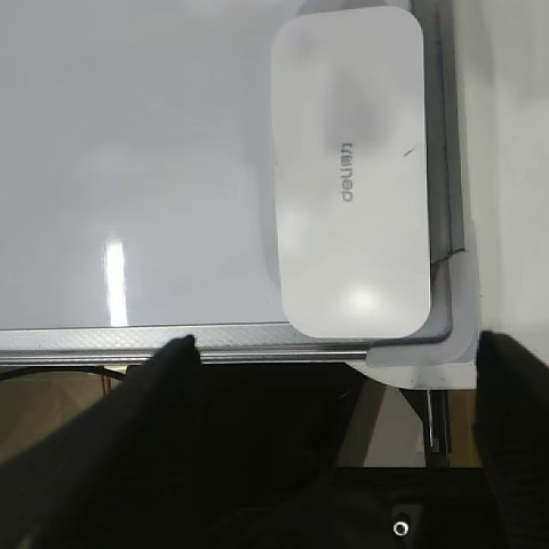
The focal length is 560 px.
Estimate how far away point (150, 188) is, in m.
0.27
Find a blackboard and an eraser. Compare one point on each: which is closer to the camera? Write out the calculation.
Blackboard: at (120, 149), depth ≈ 27.0 cm
Eraser: at (351, 170), depth ≈ 21.7 cm
Comparison: 21.7 < 27.0
Answer: eraser
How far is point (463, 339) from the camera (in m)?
0.24
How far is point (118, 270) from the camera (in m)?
0.27
